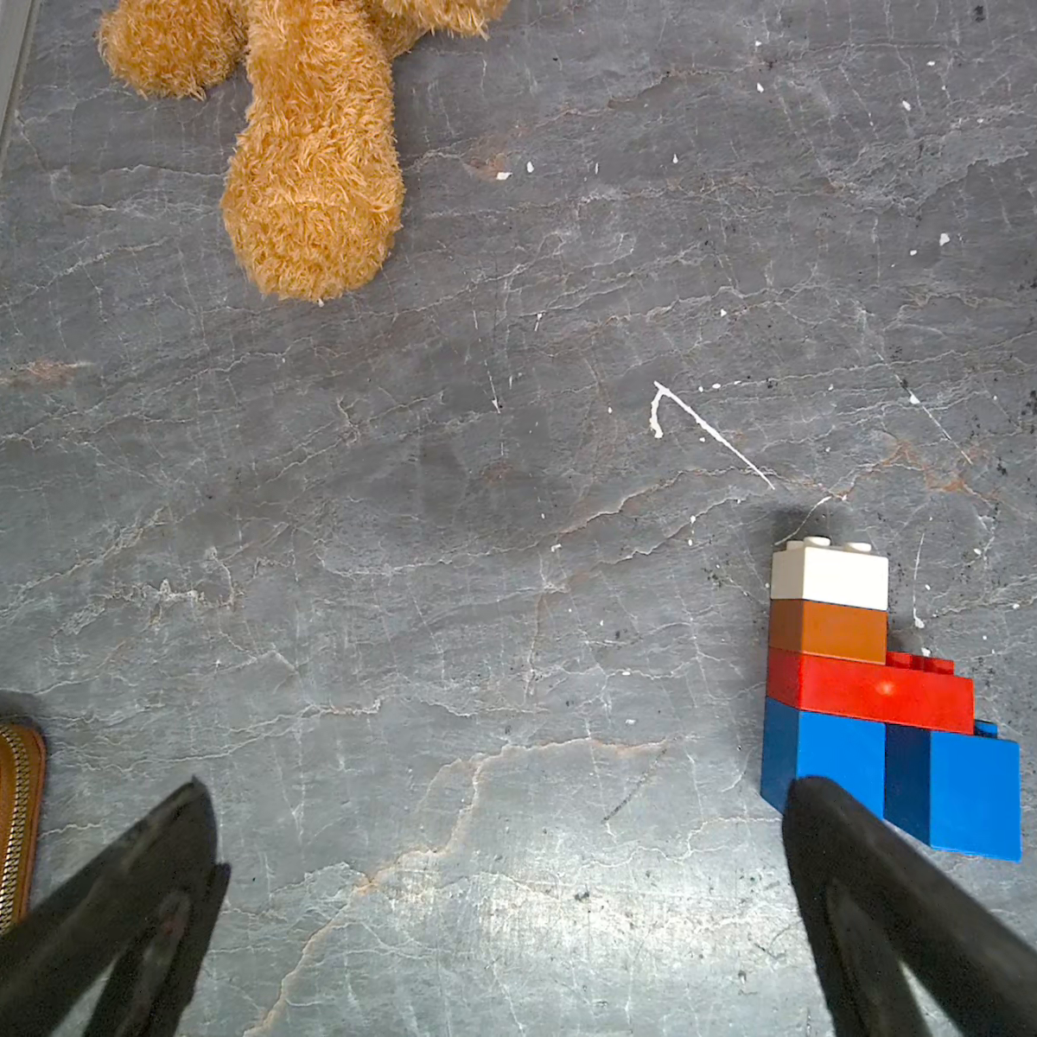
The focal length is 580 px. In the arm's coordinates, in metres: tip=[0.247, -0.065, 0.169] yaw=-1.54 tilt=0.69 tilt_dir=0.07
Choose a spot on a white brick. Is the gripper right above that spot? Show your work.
White brick: pixel (828, 574)
Where the gripper would land: (520, 706)
Gap right in the picture: about 0.120 m
Gap up in the picture: about 0.048 m
Picture right, in the arm's axes = (cos(yaw), sin(yaw)) = (cos(-1.54), sin(-1.54)) = (0.031, -1.000)
Picture up, in the arm's axes = (-sin(yaw), cos(yaw)) = (1.000, 0.031)
Move = gap right * picture right + gap up * picture up = 0.120 * (0.031, -1.000) + 0.048 * (1.000, 0.031) = (0.052, -0.119) m
Goal = tip + move = (0.247, -0.065) + (0.052, -0.119) = (0.299, -0.184) m
Length of the move = sqrt(0.052^2 + (-0.119)^2) = 0.130 m
Lined up (within 0.02 m)? 0.130 >= 0.02, so no
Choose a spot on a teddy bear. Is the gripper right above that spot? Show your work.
Teddy bear: pixel (314, 185)
Where the gripper would land: (520, 706)
Gap right in the picture: about -0.078 m
Gap up in the picture: about 0.192 m
Picture right, in the arm's axes = (cos(yaw), sin(yaw)) = (cos(-1.54), sin(-1.54)) = (0.031, -1.000)
Picture up, in the arm's axes = (-sin(yaw), cos(yaw)) = (1.000, 0.031)
Move = gap right * picture right + gap up * picture up = -0.078 * (0.031, -1.000) + 0.192 * (1.000, 0.031) = (0.190, 0.084) m
Goal = tip + move = (0.247, -0.065) + (0.190, 0.084) = (0.437, 0.019) m
Length of the move = sqrt(0.190^2 + 0.084^2) = 0.208 m
Lined up (within 0.02 m)? 0.208 >= 0.02, so no
